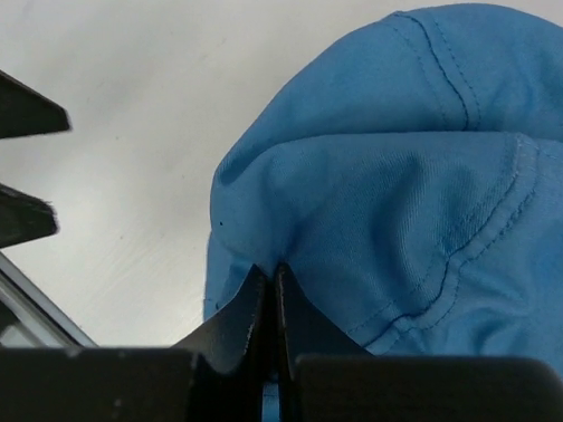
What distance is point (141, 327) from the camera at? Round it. Approximately 44 cm.
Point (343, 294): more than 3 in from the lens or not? Yes.
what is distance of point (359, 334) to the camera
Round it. Approximately 18 cm.
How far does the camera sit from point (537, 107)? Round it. Approximately 21 cm.
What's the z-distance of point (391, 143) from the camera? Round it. Approximately 18 cm.
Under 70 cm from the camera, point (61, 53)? Yes.
